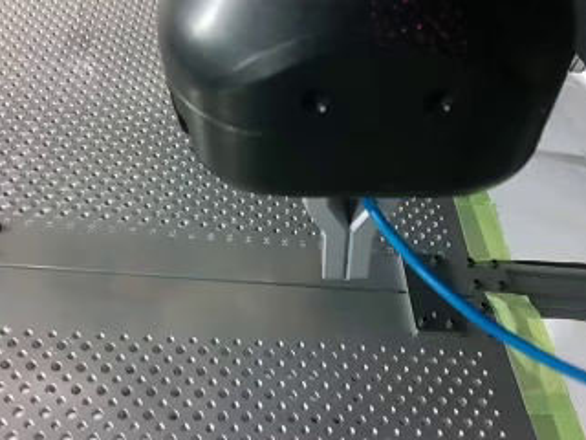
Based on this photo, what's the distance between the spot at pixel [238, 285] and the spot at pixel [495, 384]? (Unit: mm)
265 millimeters.
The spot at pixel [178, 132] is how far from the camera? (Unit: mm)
689 millimeters.
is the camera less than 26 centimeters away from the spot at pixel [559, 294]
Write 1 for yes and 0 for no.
0
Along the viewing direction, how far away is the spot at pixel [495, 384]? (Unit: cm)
52.5 centimeters.
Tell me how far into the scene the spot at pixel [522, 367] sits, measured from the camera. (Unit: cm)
54.1 centimeters.
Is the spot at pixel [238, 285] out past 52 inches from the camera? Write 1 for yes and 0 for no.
0
